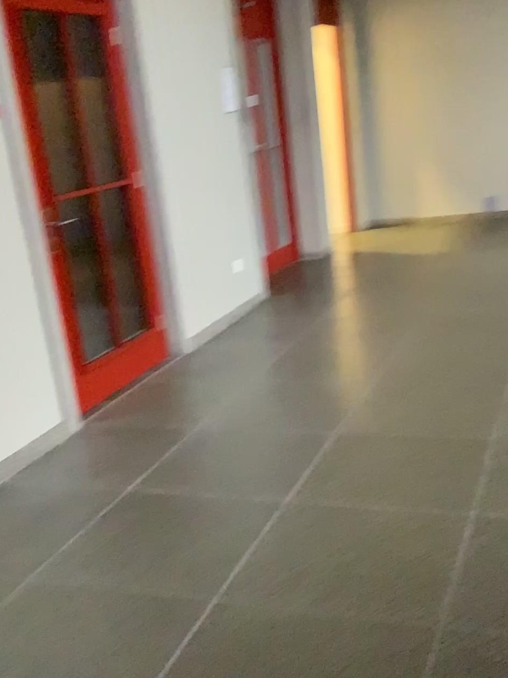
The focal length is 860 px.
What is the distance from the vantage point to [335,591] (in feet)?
8.57

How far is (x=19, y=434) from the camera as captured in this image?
3.97m

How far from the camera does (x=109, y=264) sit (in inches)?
192

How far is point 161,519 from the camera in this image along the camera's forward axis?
10.6 ft

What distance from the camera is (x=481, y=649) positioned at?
2.26 m

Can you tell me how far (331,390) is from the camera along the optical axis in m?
4.46

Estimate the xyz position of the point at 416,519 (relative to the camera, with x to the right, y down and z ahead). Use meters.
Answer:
(0.57, 0.64, 3.01)

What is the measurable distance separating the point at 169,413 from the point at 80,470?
723 millimetres

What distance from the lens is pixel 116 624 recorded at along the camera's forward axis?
101 inches

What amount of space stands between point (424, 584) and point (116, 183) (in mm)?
3173

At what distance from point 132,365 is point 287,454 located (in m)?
1.53

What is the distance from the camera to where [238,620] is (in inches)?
99.1

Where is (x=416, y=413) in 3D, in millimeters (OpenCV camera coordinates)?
(758, 351, 3992)

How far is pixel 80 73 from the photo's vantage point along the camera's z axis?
4607 millimetres

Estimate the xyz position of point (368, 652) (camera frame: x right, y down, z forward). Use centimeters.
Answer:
(31, 85, 231)
